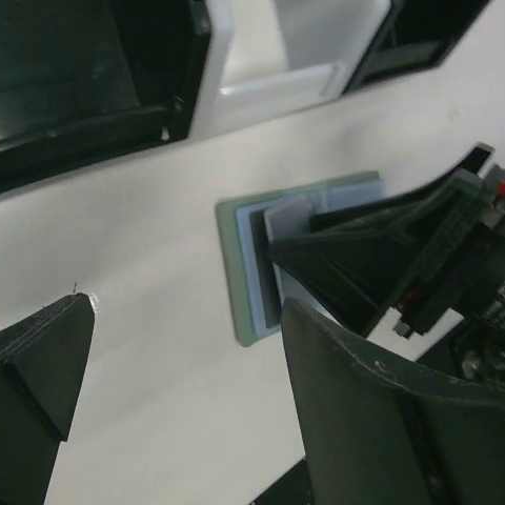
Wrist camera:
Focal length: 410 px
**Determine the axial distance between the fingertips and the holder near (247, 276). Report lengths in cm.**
~8.9cm

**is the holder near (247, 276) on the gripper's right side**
yes

